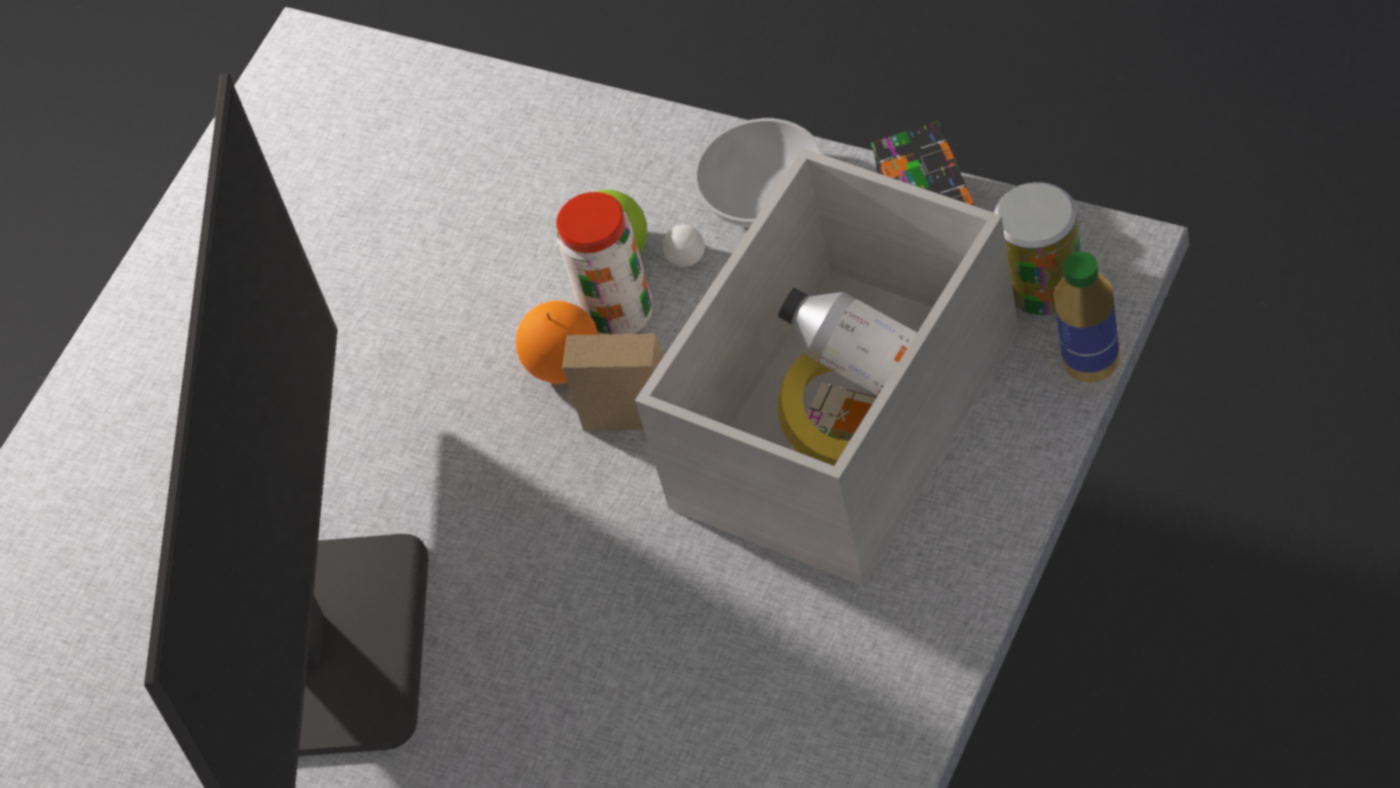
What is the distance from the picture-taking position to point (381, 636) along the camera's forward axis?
2.954 m

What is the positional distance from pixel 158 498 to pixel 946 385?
745 mm

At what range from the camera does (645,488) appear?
9.880 feet

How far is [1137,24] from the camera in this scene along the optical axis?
411.6 centimetres

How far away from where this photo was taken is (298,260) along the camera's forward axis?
2954mm

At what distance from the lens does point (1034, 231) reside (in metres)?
2.968

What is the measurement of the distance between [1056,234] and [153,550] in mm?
872

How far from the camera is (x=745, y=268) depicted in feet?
9.663

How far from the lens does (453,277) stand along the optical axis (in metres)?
3.190

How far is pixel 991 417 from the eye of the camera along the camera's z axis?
2995 millimetres

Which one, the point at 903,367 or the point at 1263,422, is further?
the point at 1263,422

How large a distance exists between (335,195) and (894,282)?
580 mm

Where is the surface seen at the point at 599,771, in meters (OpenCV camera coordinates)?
(-0.086, 0.322, 2.850)

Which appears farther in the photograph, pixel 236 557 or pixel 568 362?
pixel 568 362

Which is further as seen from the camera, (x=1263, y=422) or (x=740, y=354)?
(x=1263, y=422)

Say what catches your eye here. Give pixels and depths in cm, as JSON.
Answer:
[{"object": "bowl", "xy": [748, 166], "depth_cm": 320.2}, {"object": "box", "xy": [609, 377], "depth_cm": 298.4}]

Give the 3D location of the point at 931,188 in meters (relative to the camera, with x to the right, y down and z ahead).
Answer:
(0.212, -0.188, 3.058)

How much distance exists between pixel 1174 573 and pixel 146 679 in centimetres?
152.2
